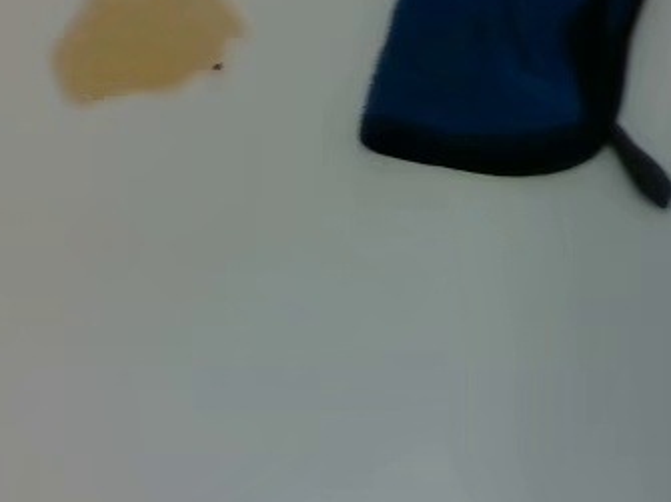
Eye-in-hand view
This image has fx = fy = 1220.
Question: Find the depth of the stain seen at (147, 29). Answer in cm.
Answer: Roughly 55.2 centimeters from the viewpoint.

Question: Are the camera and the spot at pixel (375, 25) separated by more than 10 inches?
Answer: Yes.

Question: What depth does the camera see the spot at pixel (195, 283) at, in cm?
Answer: I'd say 50.0 centimeters.

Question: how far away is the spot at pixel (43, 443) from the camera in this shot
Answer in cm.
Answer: Roughly 48.1 centimeters from the viewpoint.

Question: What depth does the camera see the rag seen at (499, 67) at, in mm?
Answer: 514 millimeters, roughly.

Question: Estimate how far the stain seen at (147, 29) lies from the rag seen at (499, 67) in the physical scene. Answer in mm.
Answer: Somewhere around 157 millimeters.

